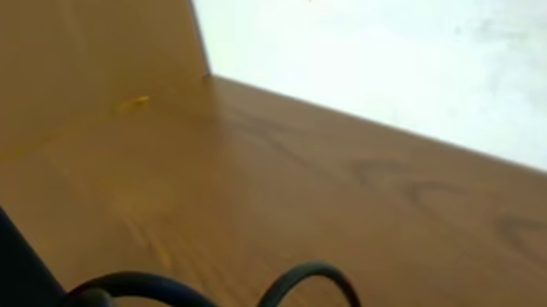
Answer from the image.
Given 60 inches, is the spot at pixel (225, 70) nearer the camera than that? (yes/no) Yes
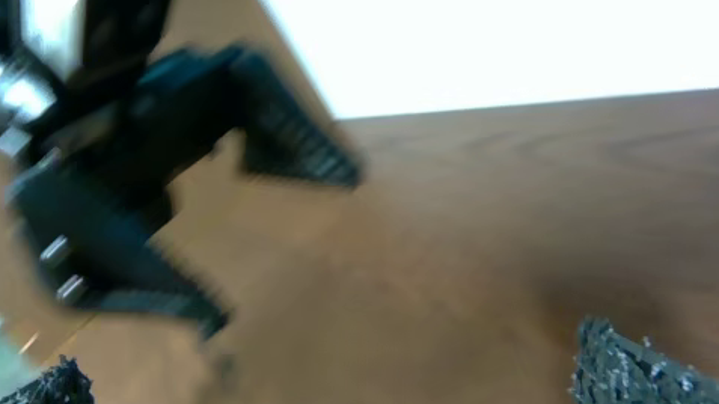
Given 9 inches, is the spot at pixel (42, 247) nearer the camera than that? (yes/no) Yes
